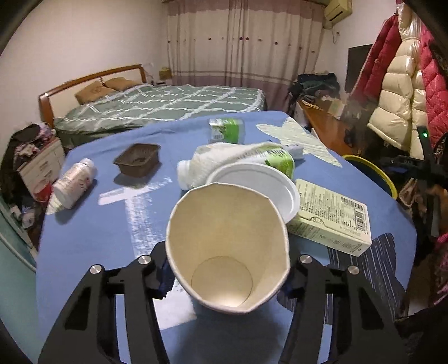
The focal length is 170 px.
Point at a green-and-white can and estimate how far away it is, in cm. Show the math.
Pixel: (226, 130)
Edges: (210, 130), (242, 131)
Apparent span = √((242 - 210)² + (131 - 130)²) = 32 px
Actual span ≈ 6.3 cm
Depth = focal length × actual span / apparent span = 170 × 6.3 / 32 = 33.5 cm
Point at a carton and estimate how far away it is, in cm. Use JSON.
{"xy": [333, 215], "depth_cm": 16.6}
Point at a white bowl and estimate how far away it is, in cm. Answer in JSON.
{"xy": [260, 182], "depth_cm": 19.2}
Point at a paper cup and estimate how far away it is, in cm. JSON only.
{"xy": [228, 252], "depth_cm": 13.4}
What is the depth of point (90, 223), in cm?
17.6
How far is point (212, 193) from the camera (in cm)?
11.2
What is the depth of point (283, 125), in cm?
43.7
